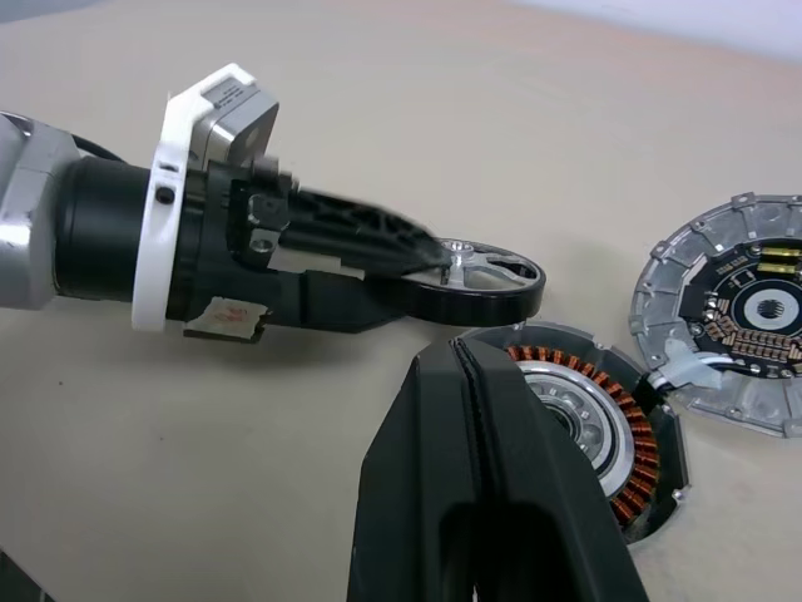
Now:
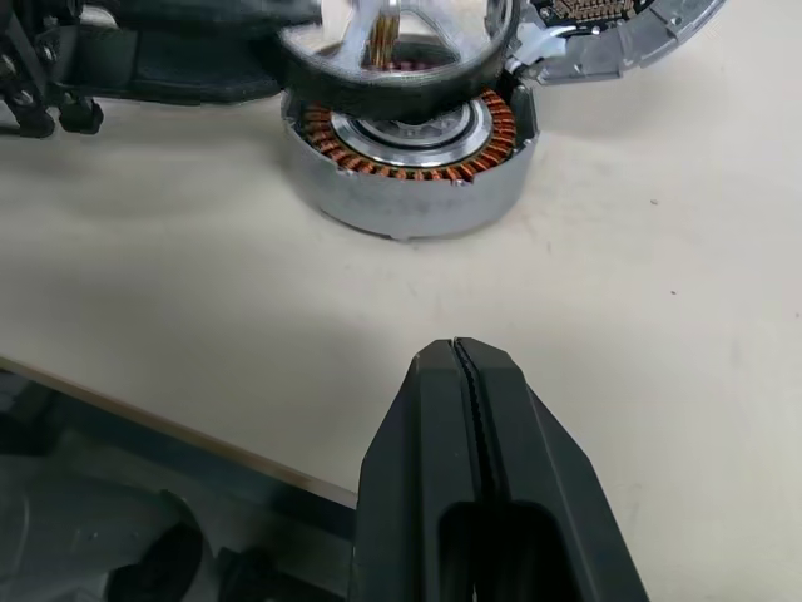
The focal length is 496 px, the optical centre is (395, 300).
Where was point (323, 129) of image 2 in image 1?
hidden
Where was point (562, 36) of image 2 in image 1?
[716, 368]
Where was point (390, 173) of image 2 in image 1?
hidden
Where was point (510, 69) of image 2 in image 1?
[654, 384]
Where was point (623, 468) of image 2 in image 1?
out of view
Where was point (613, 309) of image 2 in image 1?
out of view
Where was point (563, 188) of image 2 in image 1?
[701, 514]
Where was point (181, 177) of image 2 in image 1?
[307, 436]
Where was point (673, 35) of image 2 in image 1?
out of view
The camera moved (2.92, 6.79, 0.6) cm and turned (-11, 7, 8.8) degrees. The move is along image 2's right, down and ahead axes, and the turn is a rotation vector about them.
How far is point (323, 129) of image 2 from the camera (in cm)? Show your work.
Same point in image 1: hidden, so can't triangulate
Estimated depth ≈ 16.9 cm
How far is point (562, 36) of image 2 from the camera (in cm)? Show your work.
Same point in image 1: (716, 368)
Lens distortion: small
Without the rotation = (716, 368) rotated by (11, -7, -8.8) degrees = (635, 229)
Shift in y = 229 - 36 = 193 px
Pixels from centre = 229 - 300 = -71 px
Depth = (focal length * move down - pixels from centre * move ahead) / shift = (496 * 6.79 - (-71) * 0.6) / 193 = (3367.84 - (-42.6)) / 193 = 3410.44 / 193 = 17.7 cm
